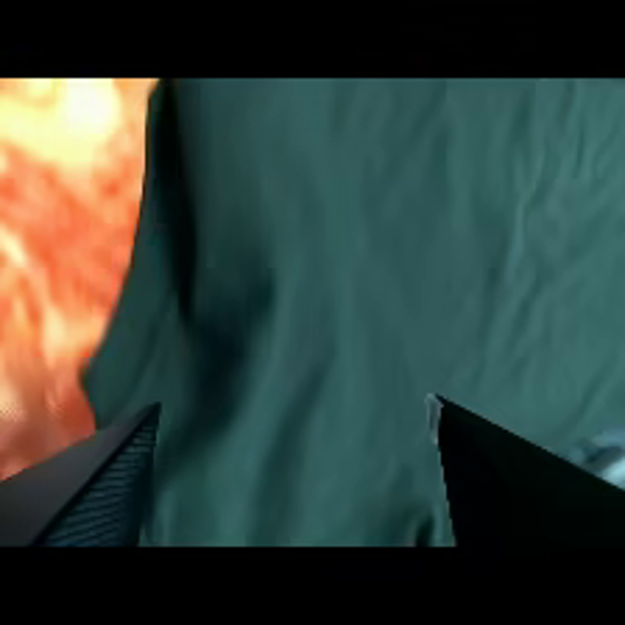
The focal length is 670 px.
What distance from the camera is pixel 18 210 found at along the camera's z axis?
24.6cm

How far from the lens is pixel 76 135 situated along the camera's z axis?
25.2cm

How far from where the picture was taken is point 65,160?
251 mm
